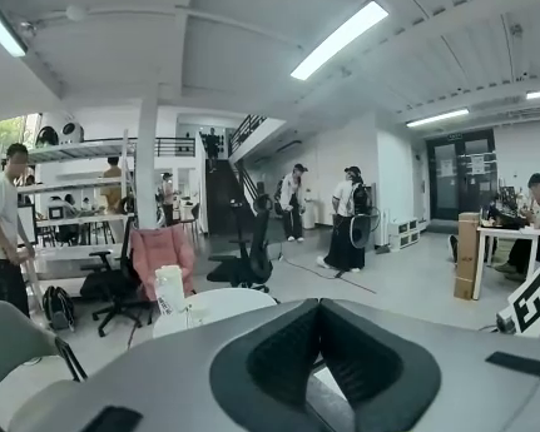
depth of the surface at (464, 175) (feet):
10.1
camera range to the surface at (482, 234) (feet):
3.3
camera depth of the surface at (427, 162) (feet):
12.8
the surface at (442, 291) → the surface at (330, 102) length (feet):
11.4
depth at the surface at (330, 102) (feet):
9.8
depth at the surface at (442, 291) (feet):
4.9
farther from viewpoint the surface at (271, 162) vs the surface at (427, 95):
surface at (271, 162)
